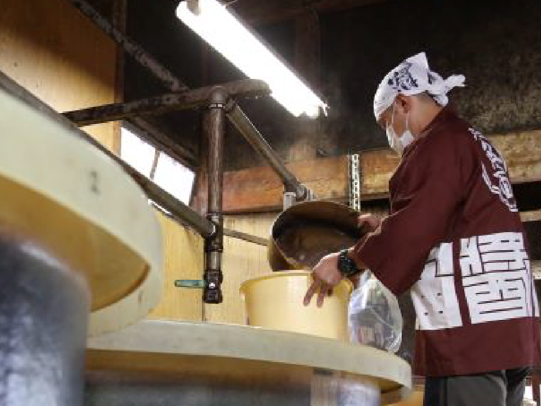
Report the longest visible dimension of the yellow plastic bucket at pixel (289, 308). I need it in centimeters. 27.1 centimeters
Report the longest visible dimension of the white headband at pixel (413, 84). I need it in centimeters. 23.6 centimeters
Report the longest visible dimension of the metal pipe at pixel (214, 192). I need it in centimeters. 71.7 centimeters
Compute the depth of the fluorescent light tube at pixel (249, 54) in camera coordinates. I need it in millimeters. 4405 millimeters
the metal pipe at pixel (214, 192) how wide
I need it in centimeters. 4.2 centimeters
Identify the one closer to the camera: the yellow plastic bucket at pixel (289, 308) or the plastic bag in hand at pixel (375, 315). The yellow plastic bucket
